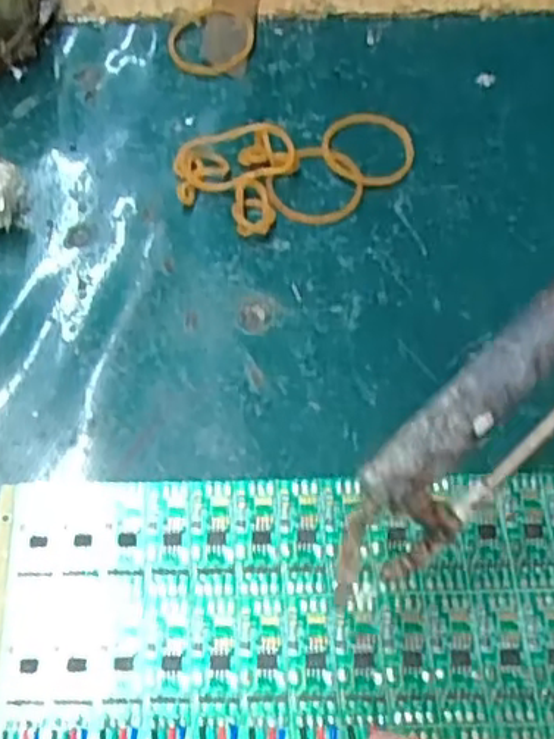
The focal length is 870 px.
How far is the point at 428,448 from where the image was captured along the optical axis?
7.40 inches

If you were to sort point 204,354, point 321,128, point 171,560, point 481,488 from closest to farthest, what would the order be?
1. point 481,488
2. point 171,560
3. point 204,354
4. point 321,128

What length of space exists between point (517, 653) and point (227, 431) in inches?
3.75

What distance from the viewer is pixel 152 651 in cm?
21.5

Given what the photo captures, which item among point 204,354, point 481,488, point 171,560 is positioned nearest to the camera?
point 481,488

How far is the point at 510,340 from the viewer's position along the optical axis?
0.19m

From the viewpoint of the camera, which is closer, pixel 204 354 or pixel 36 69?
pixel 204 354

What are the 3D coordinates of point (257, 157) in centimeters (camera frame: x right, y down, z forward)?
(-0.7, -7.1, 29.4)

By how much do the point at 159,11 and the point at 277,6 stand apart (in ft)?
0.15

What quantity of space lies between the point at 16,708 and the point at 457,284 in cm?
17.9

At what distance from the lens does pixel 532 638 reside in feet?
0.73

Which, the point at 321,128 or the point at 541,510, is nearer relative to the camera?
the point at 541,510

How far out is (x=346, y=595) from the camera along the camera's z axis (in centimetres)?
22.6

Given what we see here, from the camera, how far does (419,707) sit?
213mm

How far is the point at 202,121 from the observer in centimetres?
30.7

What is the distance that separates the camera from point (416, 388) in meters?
0.26

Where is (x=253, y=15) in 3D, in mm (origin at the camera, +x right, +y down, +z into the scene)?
(-9, -131, 327)

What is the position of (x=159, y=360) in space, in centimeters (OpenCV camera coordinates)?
(-3.6, -0.3, 26.1)

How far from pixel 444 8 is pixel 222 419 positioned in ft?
0.62

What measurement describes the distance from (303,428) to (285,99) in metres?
0.13

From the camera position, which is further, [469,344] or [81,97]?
[81,97]

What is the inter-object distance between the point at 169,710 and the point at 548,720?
0.300ft

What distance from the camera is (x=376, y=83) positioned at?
32.1cm
